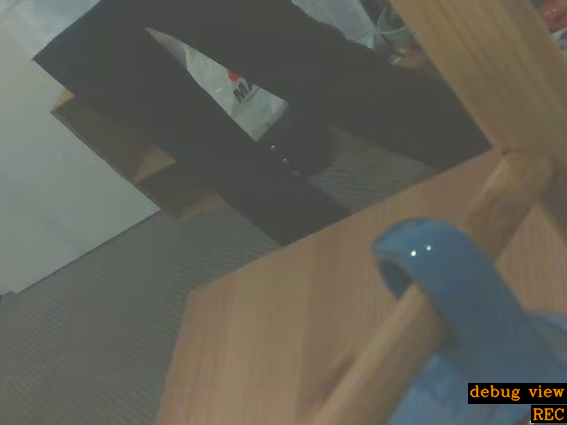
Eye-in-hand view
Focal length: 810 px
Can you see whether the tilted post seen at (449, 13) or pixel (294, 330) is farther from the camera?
Pixel (294, 330)
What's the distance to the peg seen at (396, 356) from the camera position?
~0.14 m
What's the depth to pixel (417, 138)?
~1.55 m
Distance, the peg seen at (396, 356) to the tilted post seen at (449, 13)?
~0.06 m
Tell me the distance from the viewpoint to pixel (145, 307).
~2.30 m
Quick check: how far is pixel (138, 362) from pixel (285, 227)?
~0.70 m
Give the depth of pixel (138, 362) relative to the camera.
~2.13 m
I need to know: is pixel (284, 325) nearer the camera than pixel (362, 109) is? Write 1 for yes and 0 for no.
1
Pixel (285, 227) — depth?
~1.67 m
